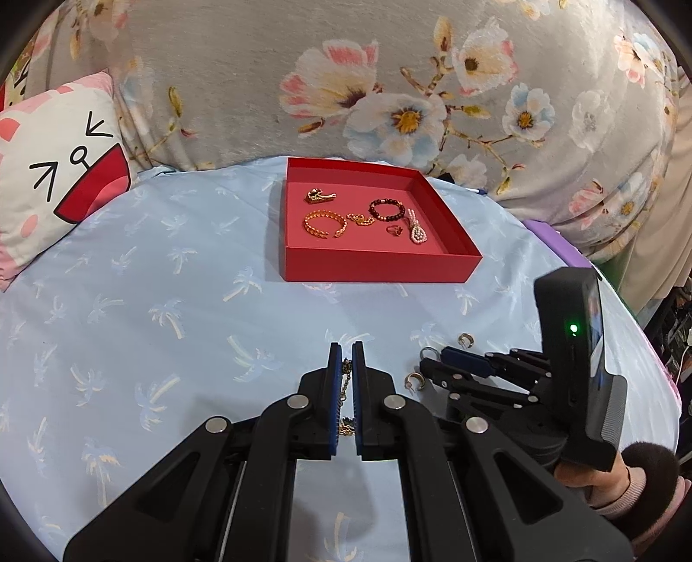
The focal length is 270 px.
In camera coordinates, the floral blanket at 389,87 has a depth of 41.3 centimetres.
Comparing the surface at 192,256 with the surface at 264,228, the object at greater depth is the surface at 264,228.
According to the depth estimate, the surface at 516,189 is 58.3 centimetres from the camera.
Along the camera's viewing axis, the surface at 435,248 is 38.0 centimetres out.
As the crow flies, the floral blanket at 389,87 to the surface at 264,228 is 36.9 centimetres.
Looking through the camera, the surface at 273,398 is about 18.1 centimetres away.
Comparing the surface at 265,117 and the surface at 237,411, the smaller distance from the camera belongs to the surface at 237,411.
